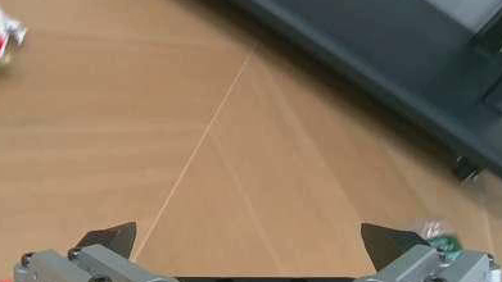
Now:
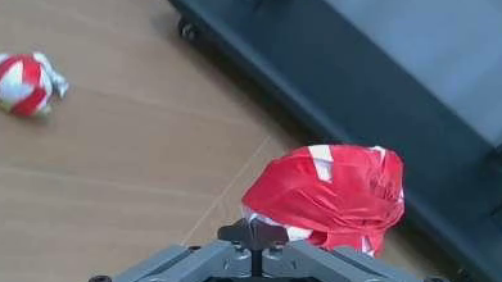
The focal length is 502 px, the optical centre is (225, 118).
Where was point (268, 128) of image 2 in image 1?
[247, 46]
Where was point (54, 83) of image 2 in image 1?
[9, 30]
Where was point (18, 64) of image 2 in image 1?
out of view
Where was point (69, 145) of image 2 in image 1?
[39, 94]
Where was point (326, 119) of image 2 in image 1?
[309, 29]
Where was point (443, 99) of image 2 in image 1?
out of view
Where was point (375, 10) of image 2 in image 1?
out of view
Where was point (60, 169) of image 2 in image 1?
[34, 121]
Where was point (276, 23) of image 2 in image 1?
out of view
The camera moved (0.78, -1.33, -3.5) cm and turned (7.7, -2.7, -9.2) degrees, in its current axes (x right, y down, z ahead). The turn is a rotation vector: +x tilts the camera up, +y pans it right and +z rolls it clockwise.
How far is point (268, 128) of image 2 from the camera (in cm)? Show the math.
Same point in image 1: (247, 46)
Lens distortion: small
With the camera's turn undone = (247, 46) rotated by (-7.7, 2.7, 9.2) degrees = (276, 120)
Shift in x = 276 - 268 = 8 px, too small to triangulate
Estimated depth ≈ 74.7 cm
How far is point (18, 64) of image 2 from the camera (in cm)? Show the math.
Same point in image 1: out of view, so can't triangulate
Estimated depth ≈ 47.9 cm
